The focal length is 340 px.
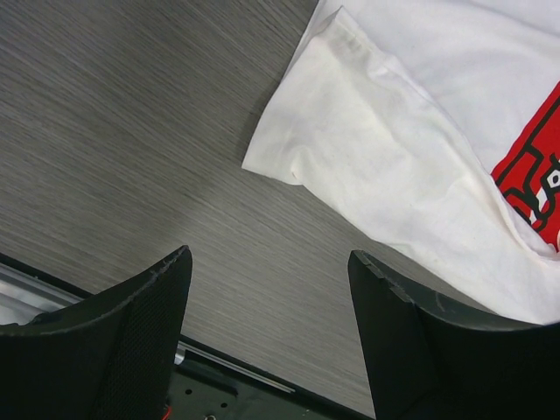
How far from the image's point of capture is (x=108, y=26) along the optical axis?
228mm

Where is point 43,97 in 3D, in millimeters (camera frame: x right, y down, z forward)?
(-164, -79, 234)

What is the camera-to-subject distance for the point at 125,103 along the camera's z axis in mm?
245

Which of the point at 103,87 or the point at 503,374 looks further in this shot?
the point at 103,87

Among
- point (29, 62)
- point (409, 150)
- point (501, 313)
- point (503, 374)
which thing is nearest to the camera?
point (503, 374)

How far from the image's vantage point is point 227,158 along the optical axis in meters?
0.272

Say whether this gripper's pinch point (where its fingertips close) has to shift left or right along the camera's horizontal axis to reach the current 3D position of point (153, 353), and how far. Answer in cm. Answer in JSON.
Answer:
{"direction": "left", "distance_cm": 3.3}

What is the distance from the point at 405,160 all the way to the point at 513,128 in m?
0.109

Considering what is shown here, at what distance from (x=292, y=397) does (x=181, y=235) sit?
21.9 centimetres

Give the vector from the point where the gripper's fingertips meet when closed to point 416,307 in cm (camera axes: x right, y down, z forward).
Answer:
(3.6, 0.5, -6.8)

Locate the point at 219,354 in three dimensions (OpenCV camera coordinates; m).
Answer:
(-0.059, 0.138, 0.330)

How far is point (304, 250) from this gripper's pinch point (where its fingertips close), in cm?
16.4

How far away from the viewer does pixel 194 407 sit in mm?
339

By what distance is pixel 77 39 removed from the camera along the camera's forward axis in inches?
8.94

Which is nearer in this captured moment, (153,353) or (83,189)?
(153,353)

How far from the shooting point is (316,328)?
0.342 m

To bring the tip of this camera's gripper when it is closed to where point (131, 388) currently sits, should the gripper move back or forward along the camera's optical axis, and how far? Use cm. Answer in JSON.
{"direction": "back", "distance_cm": 6.6}

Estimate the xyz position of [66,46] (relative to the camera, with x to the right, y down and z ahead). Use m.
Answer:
(-0.143, -0.111, 0.227)

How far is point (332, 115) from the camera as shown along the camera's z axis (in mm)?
274

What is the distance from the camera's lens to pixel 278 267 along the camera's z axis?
311 mm

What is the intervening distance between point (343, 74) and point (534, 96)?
0.184 meters

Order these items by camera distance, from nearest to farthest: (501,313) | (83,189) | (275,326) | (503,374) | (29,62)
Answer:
1. (503,374)
2. (29,62)
3. (83,189)
4. (275,326)
5. (501,313)

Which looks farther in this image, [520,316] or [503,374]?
[520,316]

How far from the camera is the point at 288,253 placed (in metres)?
0.308

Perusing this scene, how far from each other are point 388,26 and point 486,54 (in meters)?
0.093

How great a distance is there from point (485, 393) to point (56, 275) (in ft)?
1.007

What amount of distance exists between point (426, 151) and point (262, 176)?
0.458 ft
